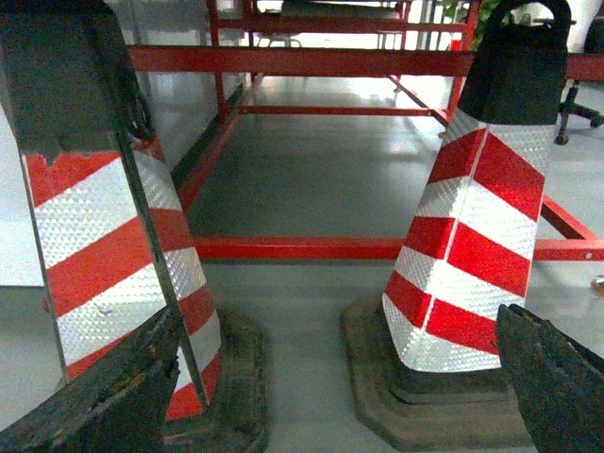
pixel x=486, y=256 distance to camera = 22 inches
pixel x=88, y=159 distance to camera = 15 inches
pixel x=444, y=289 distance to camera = 23 inches
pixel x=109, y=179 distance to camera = 16 inches
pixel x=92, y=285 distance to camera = 18 inches
